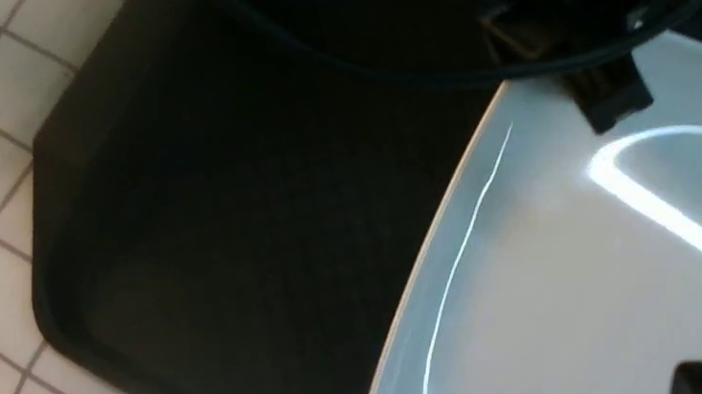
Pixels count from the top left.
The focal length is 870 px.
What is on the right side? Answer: It is a pale, glossy object with a curved edge, which looks like a plate.
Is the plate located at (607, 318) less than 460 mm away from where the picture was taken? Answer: yes
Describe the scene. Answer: A dark, tray-like surface with a rounded corner fills much of the view, with a pale, shiny, curved object on the right. A dark cable and some dark hardware cross the top, and light tiles with dark lines show along the left edge.
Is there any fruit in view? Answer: No, there is no fruit to be seen.
